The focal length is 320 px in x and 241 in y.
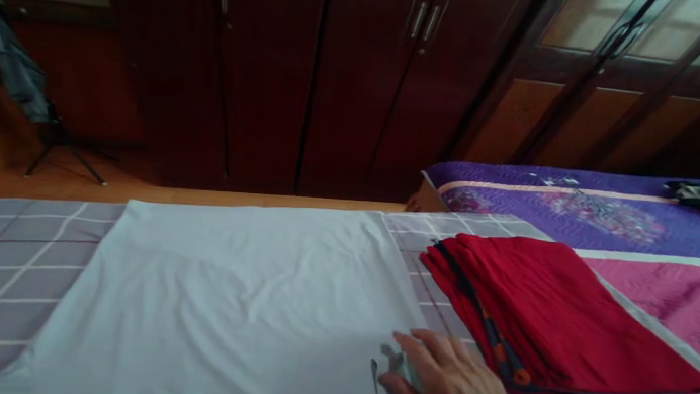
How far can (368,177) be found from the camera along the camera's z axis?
5.598ft

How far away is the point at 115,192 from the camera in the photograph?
5.209 ft

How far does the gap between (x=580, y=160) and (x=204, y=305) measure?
6.739 feet

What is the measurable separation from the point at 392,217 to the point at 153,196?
5.104ft

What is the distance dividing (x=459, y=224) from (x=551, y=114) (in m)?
1.330

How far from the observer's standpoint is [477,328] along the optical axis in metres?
0.372

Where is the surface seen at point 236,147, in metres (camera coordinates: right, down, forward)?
(-0.563, -0.308, 1.529)

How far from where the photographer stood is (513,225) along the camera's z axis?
25.79 inches

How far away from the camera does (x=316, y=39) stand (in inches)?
51.29

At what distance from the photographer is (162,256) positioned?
38.7 cm

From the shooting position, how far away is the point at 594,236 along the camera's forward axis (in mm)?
1019

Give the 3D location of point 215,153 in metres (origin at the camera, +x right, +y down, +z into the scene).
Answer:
(-0.680, -0.279, 1.554)

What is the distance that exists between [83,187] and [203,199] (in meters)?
0.674

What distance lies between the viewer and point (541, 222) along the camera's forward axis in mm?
1035

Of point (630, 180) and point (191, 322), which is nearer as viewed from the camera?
point (191, 322)

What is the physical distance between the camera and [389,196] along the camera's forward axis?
1813 millimetres

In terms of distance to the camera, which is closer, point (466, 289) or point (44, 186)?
point (466, 289)

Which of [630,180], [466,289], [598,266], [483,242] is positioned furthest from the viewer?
[630,180]

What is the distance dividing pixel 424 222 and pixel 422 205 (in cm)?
70.1

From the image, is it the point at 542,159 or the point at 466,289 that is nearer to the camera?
the point at 466,289

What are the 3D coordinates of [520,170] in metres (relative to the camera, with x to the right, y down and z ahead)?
(0.651, -0.119, 1.359)

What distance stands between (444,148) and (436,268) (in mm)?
1343

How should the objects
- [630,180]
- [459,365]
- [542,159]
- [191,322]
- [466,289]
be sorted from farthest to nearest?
[542,159], [630,180], [466,289], [191,322], [459,365]
